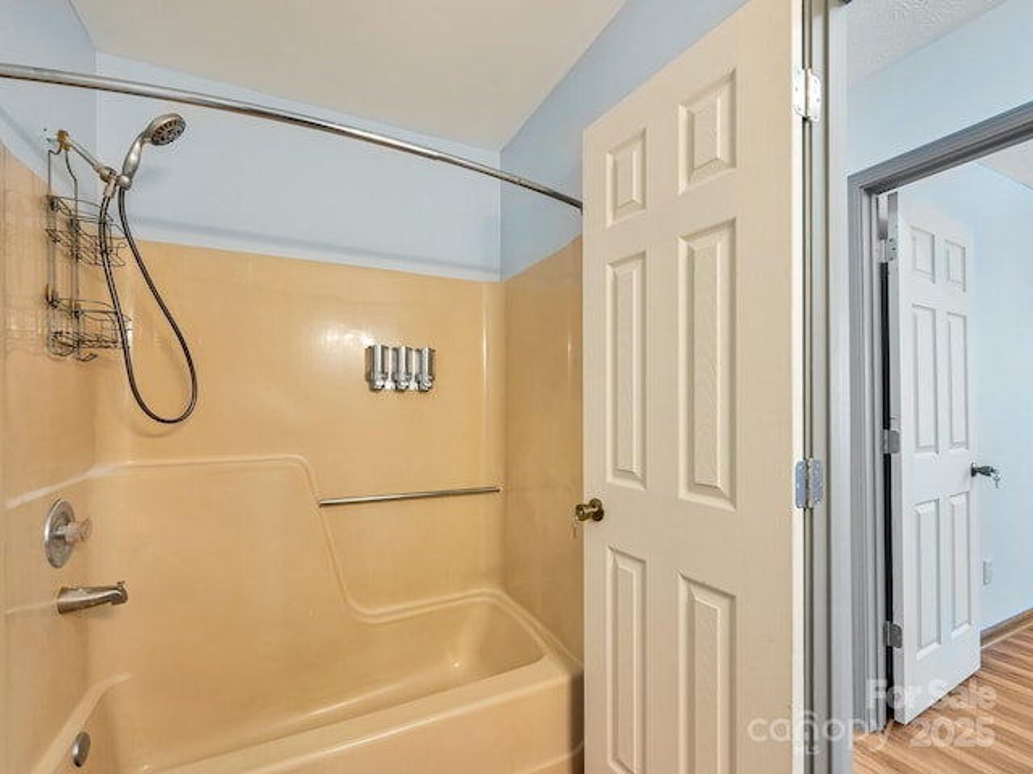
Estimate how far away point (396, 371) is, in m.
1.888
